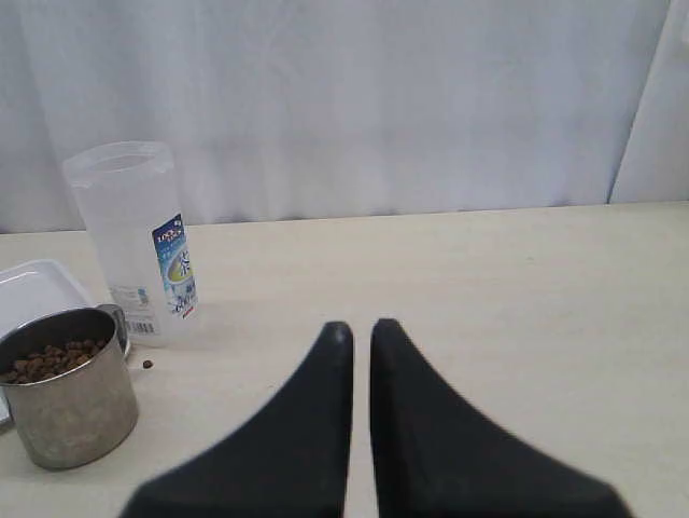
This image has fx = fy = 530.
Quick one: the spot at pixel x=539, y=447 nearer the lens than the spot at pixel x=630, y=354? Yes.
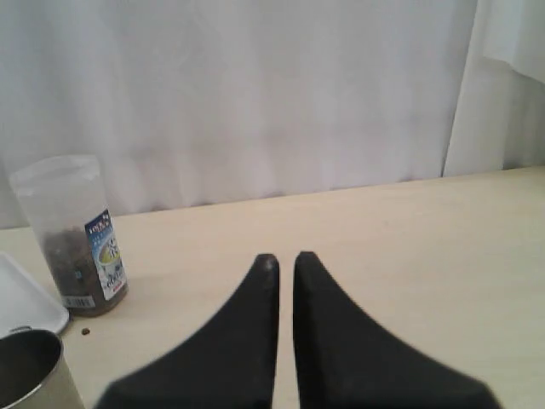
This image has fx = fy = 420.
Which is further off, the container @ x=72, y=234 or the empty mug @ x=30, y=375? The container.
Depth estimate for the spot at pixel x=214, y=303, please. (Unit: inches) 18.7in.
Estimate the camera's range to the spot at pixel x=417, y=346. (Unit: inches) 15.4in.
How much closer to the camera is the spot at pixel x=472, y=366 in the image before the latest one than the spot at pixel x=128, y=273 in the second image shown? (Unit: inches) 4.5in.
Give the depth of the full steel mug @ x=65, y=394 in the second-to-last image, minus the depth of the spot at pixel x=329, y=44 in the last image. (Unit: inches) -11.4in.
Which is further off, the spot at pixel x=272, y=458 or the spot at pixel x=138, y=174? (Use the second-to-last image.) The spot at pixel x=138, y=174.
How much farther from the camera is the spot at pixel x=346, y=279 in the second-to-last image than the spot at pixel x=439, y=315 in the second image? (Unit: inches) 6.0in.
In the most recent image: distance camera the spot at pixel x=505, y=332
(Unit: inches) 15.6in.
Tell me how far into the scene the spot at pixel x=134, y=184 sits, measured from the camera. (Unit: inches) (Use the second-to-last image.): 16.5in.
